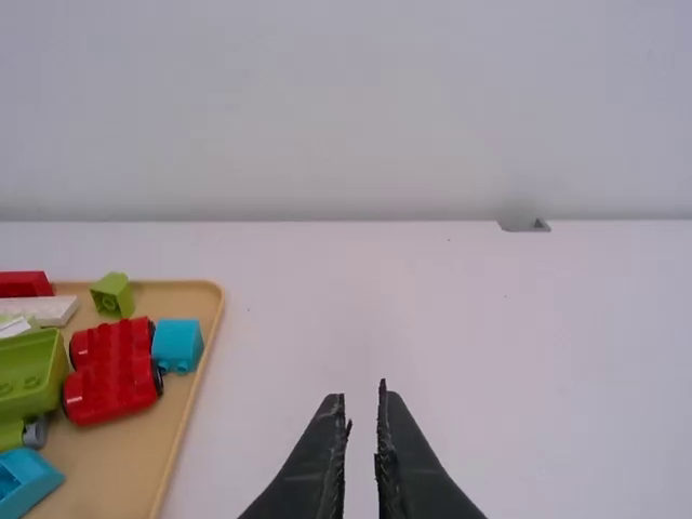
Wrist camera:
**Question:** How far must I translate sideways so my jaws align with the white studded block at pixel column 54, row 310? No need to be exact. Answer in a sentence.
**Answer:** The lateral shift required before the jaws line up with the white studded block at pixel column 54, row 310 is 273 mm to the left.

**Question:** Ignoring left-right and up-down, how far ahead of the fingers along the gripper's axis is the red block at pixel column 116, row 383? No need to be exact. Answer in a sentence.
**Answer:** Ignoring sideways offset, the red block at pixel column 116, row 383 is ahead of the fingertips along the approach axis by 158 mm.

**Question:** What is the depth gap between the gripper fingertips and the white studded block at pixel column 54, row 310, along the approach direction only? No need to be exact. Answer in a sentence.
**Answer:** Depth-wise, along the approach, the white studded block at pixel column 54, row 310 lies in front of the fingers by 251 mm.

